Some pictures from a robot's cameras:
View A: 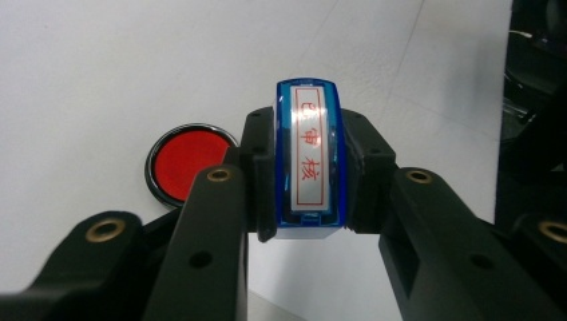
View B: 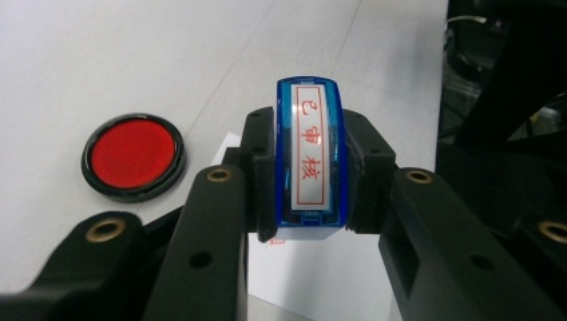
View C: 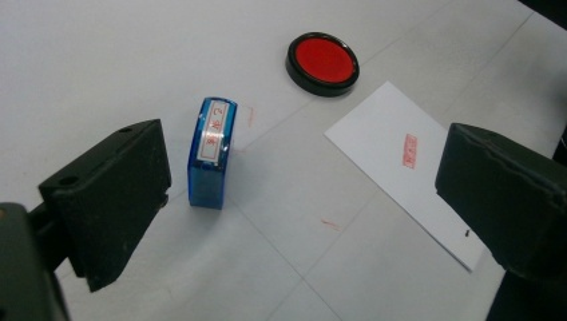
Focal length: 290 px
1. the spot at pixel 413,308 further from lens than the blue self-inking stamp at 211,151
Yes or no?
yes
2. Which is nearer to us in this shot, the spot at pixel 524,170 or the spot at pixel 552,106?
the spot at pixel 524,170
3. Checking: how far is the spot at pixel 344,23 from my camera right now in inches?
12.6 in
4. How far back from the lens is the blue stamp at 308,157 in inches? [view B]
3.7 in
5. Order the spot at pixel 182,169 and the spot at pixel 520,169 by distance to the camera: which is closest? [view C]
the spot at pixel 520,169
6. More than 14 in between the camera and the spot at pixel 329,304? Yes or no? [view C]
no
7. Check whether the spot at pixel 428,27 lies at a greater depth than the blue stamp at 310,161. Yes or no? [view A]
yes
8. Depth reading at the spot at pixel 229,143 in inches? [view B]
9.1 in
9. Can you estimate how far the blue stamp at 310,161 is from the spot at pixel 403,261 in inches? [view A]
1.6 in
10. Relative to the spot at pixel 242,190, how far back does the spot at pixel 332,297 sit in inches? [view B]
4.3 in
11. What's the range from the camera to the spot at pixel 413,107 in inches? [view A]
10.6 in
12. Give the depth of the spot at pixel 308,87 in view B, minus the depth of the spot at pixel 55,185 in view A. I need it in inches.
-3.8 in
